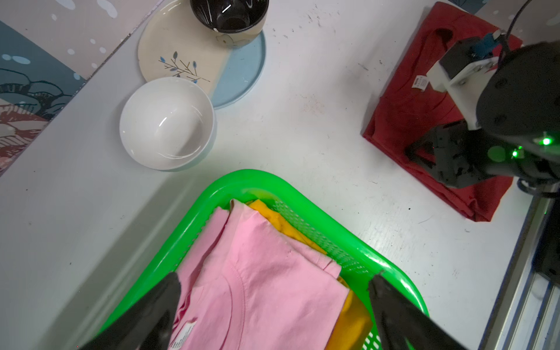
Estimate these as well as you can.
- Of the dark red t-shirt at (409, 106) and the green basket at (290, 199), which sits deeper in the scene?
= dark red t-shirt
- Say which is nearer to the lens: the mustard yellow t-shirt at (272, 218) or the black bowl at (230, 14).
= mustard yellow t-shirt
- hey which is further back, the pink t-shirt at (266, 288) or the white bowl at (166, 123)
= white bowl
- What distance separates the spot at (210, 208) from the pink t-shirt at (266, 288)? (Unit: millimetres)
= 112
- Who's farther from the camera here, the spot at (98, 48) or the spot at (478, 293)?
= spot at (98, 48)
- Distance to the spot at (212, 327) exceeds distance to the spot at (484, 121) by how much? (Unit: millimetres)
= 67
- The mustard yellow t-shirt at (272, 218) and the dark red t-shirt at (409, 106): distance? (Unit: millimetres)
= 284
